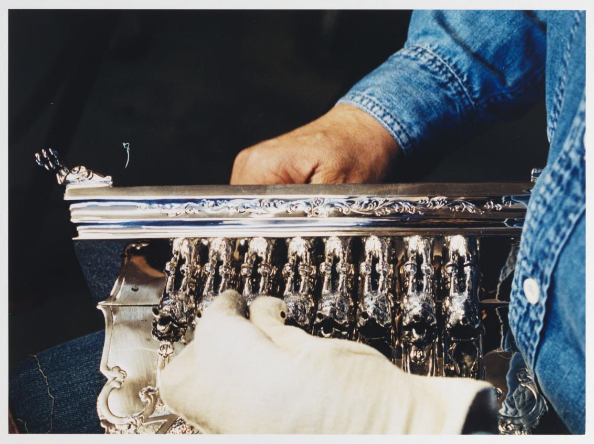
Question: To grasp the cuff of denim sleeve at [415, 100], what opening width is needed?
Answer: 4.0 inches

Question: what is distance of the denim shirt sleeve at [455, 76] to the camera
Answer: 21.5 inches

